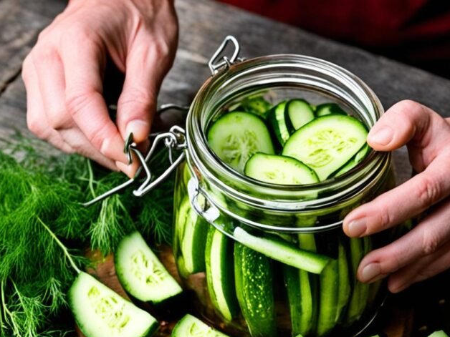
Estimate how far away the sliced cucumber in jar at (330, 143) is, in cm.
71.0
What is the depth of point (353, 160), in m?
0.702
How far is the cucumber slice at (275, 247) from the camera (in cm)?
69.9
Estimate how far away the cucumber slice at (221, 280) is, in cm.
72.7
